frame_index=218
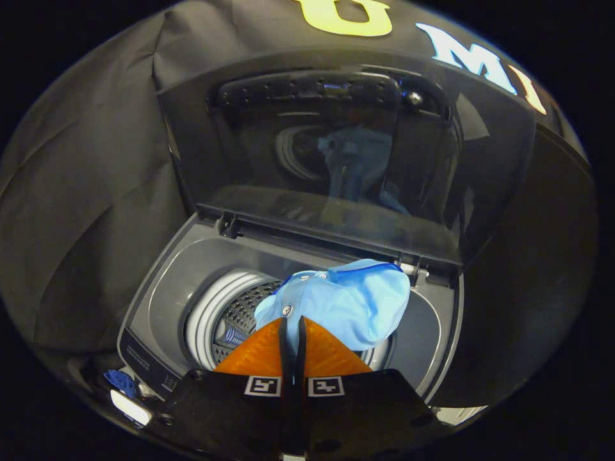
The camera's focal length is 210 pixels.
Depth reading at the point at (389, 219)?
249 millimeters.

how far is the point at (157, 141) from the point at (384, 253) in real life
653 millimeters.

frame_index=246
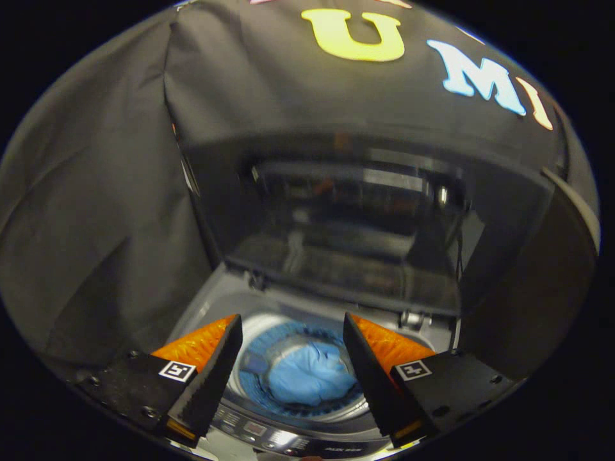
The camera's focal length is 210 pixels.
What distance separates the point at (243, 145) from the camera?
531 millimeters.

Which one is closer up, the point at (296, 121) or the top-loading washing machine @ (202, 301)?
The top-loading washing machine @ (202, 301).

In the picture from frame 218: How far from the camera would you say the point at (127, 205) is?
405 millimeters.

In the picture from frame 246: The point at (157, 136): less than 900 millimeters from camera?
Yes.

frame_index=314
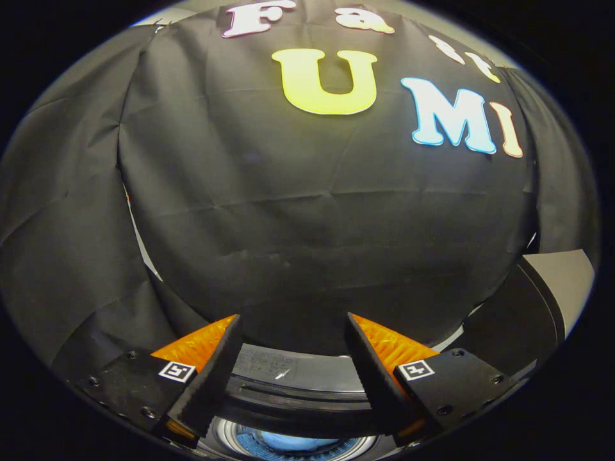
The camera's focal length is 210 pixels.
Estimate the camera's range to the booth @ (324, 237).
600 millimeters.

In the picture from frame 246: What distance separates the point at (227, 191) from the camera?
613 millimeters.

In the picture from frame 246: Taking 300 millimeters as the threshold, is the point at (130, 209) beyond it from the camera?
Yes.

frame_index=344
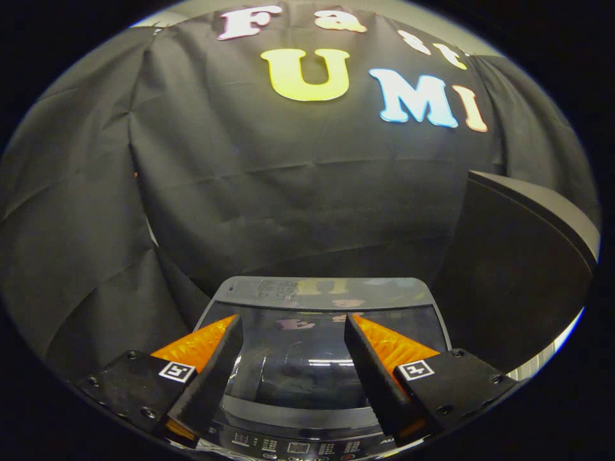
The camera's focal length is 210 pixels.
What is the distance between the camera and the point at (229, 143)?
539 millimeters.

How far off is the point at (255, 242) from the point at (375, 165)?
524 millimeters.

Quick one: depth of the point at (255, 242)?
677 millimeters.

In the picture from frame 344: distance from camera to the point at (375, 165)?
679 millimeters.

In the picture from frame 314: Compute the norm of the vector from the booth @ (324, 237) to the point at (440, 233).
420 millimeters.

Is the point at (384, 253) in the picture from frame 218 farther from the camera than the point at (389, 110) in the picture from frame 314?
No.

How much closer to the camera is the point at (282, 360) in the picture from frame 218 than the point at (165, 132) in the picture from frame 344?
360 millimeters.

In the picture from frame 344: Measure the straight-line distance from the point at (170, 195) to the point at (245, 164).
259 millimeters.

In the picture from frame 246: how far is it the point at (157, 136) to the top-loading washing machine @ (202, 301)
523 millimeters.

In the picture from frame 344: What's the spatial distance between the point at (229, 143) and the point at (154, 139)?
250 millimeters.

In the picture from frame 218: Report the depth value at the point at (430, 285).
241 millimeters.

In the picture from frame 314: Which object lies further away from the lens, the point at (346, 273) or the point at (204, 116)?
The point at (346, 273).

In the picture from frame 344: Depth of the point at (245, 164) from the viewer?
582 millimeters.

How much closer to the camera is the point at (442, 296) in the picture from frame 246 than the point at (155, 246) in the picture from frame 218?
258 millimeters.

